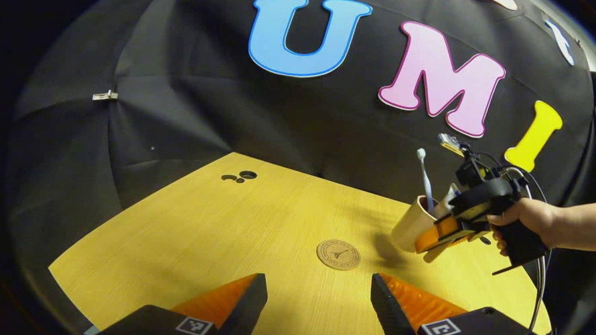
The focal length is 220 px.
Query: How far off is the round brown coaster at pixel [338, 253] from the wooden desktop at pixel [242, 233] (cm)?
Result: They're about 19.8 centimetres apart.
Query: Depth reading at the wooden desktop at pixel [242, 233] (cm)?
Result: Close to 39.5 centimetres.
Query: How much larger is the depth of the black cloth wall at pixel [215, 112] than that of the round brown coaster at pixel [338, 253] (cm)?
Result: Something like 26.3 centimetres.
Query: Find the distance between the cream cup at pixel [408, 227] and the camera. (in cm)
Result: The depth is 35.5 centimetres.
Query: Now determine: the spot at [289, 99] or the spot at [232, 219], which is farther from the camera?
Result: It would be the spot at [289, 99].
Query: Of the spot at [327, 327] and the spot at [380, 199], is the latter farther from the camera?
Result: yes
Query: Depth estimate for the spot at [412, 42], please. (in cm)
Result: The spot at [412, 42] sits about 43.1 centimetres away.
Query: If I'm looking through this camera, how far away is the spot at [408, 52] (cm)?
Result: The spot at [408, 52] sits about 44.9 centimetres away.
